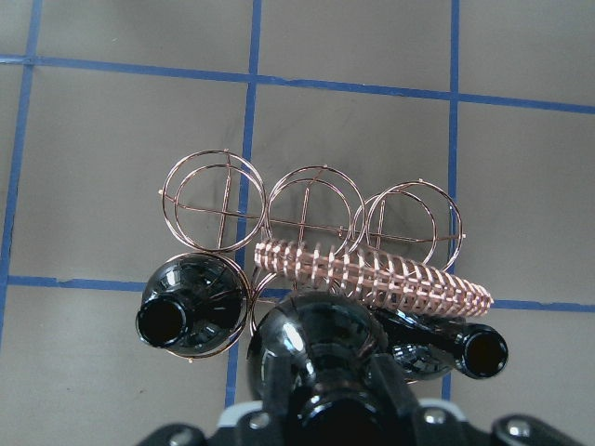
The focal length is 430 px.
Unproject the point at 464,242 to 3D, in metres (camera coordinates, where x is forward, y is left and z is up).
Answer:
(0.491, -0.185, -0.026)

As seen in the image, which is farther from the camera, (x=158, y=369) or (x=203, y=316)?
(x=158, y=369)

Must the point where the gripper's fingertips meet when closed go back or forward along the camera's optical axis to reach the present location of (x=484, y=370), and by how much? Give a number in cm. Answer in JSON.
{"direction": "forward", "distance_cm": 7.0}

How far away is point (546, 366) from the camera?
490mm

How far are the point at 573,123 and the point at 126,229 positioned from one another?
1.744 feet

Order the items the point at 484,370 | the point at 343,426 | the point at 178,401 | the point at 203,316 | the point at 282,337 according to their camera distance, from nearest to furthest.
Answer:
the point at 343,426 → the point at 282,337 → the point at 484,370 → the point at 203,316 → the point at 178,401

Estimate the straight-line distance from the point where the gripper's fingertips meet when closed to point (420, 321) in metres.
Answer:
0.15

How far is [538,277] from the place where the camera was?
496 mm

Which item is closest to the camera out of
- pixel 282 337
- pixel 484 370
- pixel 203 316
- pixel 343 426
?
pixel 343 426

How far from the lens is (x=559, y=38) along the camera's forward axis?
52.0 centimetres

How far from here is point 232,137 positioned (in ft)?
1.57

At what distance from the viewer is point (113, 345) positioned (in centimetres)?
45.2

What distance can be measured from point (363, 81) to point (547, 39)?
23.5cm

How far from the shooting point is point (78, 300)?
1.483ft

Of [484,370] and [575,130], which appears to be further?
[575,130]

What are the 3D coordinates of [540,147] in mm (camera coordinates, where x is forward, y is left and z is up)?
(508, -282, 87)

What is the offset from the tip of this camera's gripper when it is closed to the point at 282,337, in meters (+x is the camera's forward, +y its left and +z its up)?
(0.027, 0.020, 0.009)

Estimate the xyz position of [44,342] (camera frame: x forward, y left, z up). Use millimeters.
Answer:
(446, 270, -127)

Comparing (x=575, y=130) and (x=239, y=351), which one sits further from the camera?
(x=575, y=130)

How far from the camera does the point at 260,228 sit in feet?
1.53

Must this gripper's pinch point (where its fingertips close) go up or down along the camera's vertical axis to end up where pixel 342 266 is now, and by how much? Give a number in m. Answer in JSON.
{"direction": "up", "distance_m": 0.044}

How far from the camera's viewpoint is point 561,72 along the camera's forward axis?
51.7 cm

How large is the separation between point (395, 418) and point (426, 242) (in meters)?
0.39

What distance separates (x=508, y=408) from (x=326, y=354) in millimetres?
425

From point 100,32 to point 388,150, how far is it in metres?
0.35

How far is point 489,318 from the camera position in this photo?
488 mm

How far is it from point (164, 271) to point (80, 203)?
0.21 metres
